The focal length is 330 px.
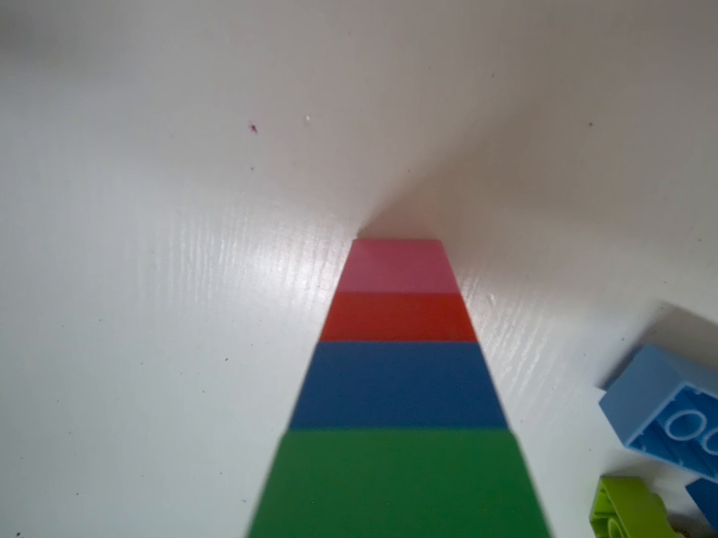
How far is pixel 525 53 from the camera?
0.088m

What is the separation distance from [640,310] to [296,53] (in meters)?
0.141

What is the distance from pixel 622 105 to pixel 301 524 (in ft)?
0.399

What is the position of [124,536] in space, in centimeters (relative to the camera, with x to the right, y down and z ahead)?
(-12.2, 13.1, 19.5)

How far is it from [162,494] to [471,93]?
21.5 cm

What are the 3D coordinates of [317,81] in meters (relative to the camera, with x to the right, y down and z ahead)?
(-0.011, -0.051, 0.097)

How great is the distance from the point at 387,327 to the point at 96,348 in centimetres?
13.0

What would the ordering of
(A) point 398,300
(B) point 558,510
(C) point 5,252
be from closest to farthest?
(A) point 398,300
(C) point 5,252
(B) point 558,510

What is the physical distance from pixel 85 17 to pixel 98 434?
15.4 centimetres

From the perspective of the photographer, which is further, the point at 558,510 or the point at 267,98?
the point at 558,510

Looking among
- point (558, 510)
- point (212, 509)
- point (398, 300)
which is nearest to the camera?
point (398, 300)

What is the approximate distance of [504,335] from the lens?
4.83 inches

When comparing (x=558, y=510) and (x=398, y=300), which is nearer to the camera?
(x=398, y=300)

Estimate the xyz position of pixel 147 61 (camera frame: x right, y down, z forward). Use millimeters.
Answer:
(-60, -56, 100)

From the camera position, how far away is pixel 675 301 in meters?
0.109

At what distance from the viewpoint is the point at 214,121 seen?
0.343ft

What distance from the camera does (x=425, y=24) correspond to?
0.088 m

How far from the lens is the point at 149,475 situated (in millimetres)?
173

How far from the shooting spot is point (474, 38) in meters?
0.088

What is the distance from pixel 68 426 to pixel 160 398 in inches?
1.91

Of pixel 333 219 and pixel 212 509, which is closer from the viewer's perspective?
pixel 333 219

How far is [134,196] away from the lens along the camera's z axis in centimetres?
11.7

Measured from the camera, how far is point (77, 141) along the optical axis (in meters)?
0.112
